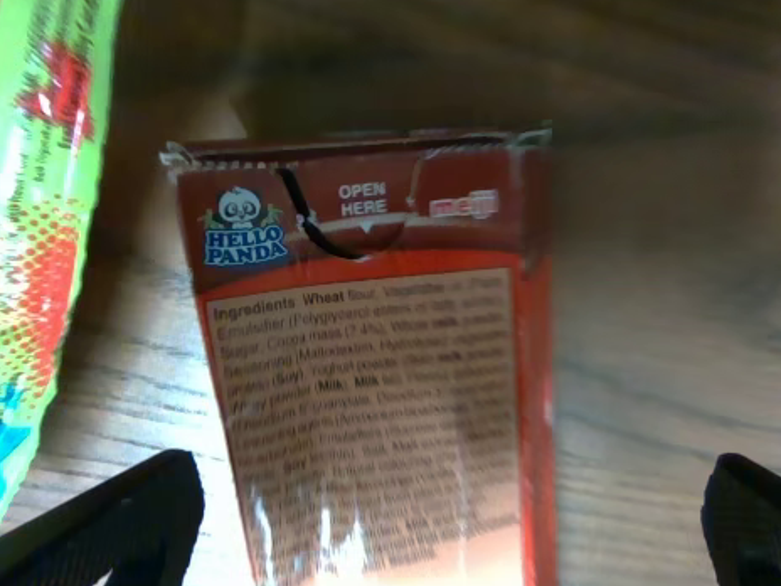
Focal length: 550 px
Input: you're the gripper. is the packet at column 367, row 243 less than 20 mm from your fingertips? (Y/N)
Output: N
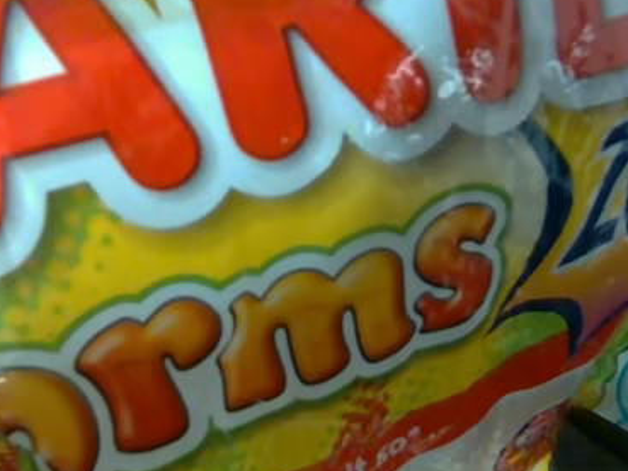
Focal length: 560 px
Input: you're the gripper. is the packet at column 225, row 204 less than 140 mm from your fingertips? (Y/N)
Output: Y
